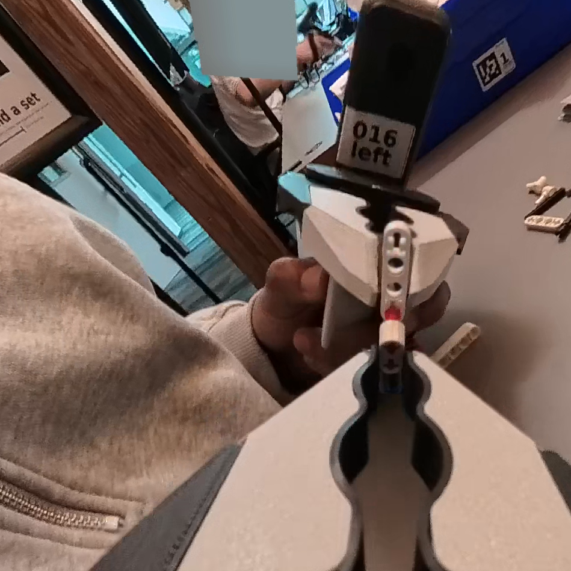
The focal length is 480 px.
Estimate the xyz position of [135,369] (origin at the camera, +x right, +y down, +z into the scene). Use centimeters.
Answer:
(-7.2, 4.7, 26.3)

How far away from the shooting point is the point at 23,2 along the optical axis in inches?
69.68

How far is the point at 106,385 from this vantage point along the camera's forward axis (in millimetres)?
247

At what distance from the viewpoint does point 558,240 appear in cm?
27.0

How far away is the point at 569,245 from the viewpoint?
258mm

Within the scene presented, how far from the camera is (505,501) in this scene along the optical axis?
70mm

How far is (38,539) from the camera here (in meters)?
0.180

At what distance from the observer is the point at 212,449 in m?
0.253

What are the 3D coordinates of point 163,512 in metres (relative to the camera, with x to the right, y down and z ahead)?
(-0.020, 0.038, 0.080)

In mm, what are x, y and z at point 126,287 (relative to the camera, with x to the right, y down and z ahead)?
(-81, 7, 294)

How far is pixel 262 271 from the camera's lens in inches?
81.76

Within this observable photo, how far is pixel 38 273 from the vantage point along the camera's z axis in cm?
27.0
